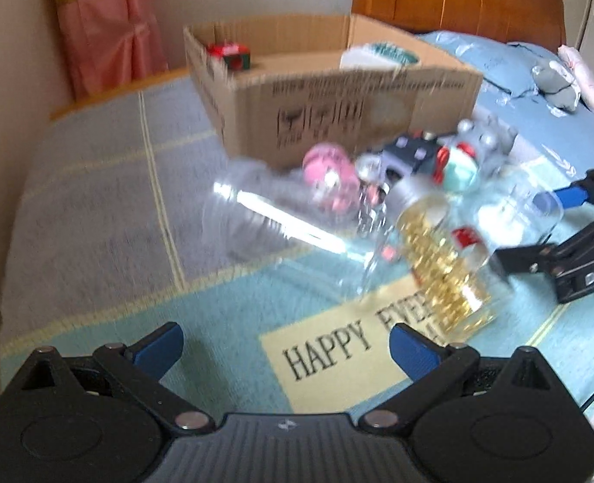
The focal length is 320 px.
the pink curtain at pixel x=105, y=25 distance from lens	48.1 centimeters
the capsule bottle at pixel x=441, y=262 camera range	15.4 centimeters
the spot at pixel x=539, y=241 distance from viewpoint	21.4 centimeters
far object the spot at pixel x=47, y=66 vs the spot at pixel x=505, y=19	The spot at pixel x=505, y=19
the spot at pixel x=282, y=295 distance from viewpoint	17.4 centimeters
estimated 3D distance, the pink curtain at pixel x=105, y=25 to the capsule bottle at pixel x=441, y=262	75.7 centimeters
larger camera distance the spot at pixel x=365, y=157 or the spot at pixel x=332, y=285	The spot at pixel x=365, y=157
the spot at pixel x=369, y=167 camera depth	23.5 centimeters
